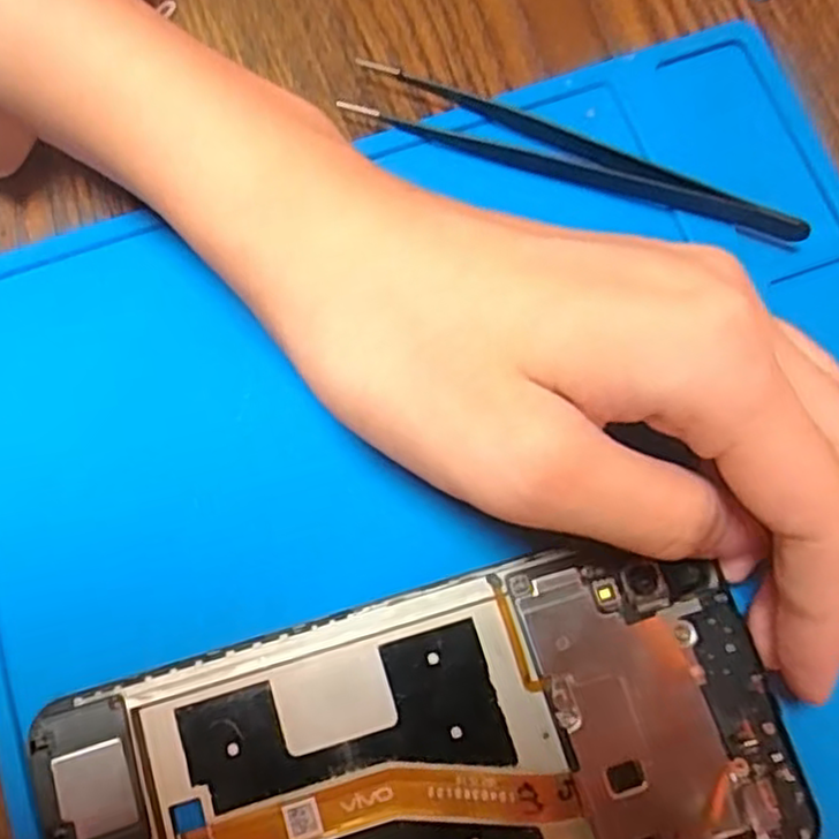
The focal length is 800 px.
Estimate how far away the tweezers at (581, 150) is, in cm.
19.6
